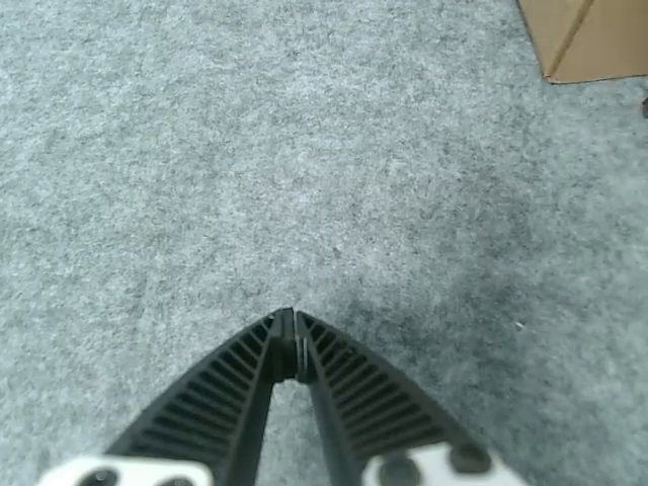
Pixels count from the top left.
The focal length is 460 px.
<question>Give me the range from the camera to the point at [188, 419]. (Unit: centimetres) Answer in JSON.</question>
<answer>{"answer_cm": 8.8}</answer>
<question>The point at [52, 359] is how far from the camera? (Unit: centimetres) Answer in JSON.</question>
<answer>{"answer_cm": 16.5}</answer>
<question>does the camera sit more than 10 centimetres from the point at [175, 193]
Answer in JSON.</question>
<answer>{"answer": true}</answer>
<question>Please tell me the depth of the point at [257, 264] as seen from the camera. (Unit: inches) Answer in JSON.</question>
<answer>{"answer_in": 6.9}</answer>
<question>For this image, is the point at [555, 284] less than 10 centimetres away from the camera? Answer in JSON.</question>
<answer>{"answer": false}</answer>
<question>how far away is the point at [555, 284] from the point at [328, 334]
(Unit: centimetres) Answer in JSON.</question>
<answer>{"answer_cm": 9.6}</answer>
